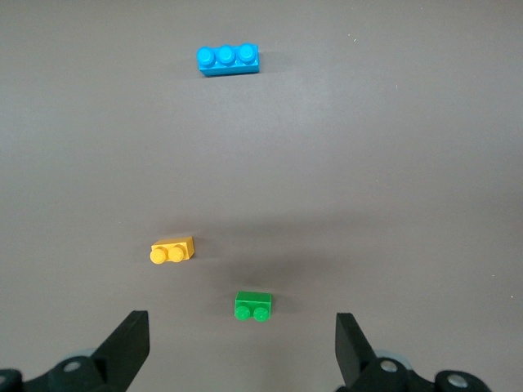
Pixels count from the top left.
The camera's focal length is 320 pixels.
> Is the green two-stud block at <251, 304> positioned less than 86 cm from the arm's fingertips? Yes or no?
yes
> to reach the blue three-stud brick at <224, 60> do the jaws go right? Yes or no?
no
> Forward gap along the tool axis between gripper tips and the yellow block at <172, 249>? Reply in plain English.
Depth-wise, along the approach, the yellow block at <172, 249> lies in front of the fingers by 35.6 cm.
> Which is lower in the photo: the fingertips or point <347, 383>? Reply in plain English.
In the photo, point <347, 383> appears lower than the fingertips.
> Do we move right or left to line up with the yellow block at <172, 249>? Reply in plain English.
Relative to my fingers, the yellow block at <172, 249> is on my left.
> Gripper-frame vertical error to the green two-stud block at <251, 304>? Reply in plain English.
The up/down move of the end effector in its own frame that lines it up with the green two-stud block at <251, 304> is 15.2 cm down.
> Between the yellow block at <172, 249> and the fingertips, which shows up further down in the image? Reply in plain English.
The fingertips are further down in the image.
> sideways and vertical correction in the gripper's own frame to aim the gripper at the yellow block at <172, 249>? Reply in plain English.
The sideways and vertical offset from the gripper's axis to the yellow block at <172, 249> is 14.3 cm left and 5.2 cm down.
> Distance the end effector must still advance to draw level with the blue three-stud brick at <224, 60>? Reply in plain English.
The along-axis distance from the fingertips to the blue three-stud brick at <224, 60> works out to 33.8 cm.
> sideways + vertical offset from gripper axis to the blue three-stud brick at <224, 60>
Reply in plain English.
In gripper coordinates, pointing the fingers straight at the blue three-stud brick at <224, 60> calls for a shift of 5.1 cm left and 24.5 cm up.
